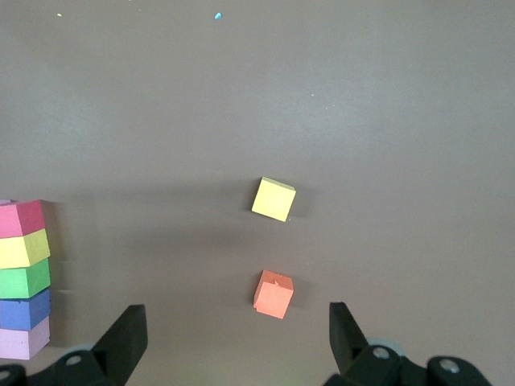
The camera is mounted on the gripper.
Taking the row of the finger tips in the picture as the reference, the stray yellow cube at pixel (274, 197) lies above it.
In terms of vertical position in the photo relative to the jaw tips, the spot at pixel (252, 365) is further down.
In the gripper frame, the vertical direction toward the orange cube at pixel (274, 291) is down.
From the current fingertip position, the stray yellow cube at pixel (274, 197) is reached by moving 4 centimeters right, 1 centimeter up and 38 centimeters forward.
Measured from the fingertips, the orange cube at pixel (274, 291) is 43 centimeters away.
